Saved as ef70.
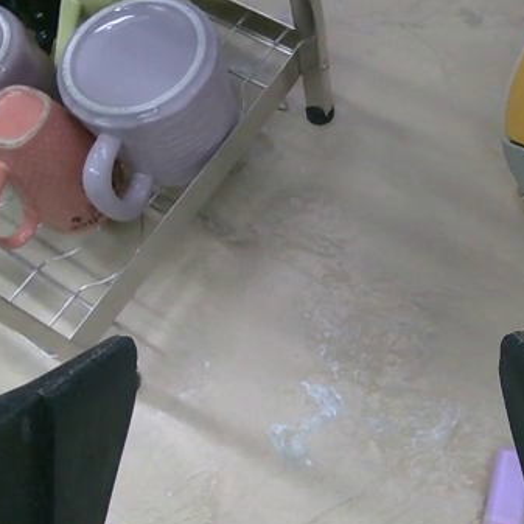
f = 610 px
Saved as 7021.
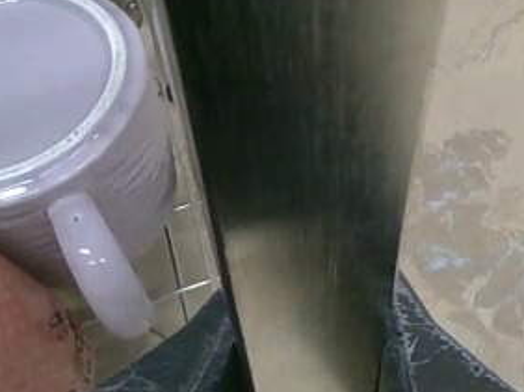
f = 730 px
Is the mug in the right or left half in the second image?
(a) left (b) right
a

